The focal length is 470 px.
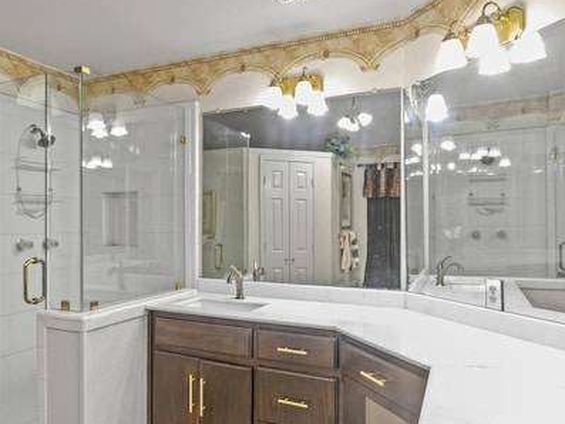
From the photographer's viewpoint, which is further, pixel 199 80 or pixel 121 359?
pixel 199 80

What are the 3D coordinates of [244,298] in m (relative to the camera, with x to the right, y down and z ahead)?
(-0.24, 0.52, 2.80)

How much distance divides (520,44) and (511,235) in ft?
2.46

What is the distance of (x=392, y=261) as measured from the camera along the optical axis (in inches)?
102

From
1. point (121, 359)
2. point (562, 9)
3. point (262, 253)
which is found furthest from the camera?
point (262, 253)

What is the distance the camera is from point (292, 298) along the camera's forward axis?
109 inches

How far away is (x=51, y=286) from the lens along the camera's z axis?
2.26m

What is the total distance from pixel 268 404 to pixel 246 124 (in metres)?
1.64

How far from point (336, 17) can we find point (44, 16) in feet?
5.05

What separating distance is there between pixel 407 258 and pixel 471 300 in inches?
18.6

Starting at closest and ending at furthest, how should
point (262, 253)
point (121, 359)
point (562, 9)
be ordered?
1. point (562, 9)
2. point (121, 359)
3. point (262, 253)

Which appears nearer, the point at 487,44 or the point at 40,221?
the point at 487,44

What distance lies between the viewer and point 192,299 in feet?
9.03

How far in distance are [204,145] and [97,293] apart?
1.25 m

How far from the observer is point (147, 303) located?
2.45 m

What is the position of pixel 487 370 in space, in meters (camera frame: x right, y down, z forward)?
(0.60, 0.47, 1.45)

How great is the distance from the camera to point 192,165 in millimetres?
2997

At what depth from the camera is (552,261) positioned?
1869 mm

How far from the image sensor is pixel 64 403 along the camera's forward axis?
2.01 m

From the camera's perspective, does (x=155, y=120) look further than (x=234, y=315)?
Yes

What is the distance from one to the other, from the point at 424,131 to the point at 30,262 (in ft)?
6.97

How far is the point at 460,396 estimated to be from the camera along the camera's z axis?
47.4 inches

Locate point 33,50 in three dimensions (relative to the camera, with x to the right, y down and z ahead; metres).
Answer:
(-1.56, -1.01, 2.79)
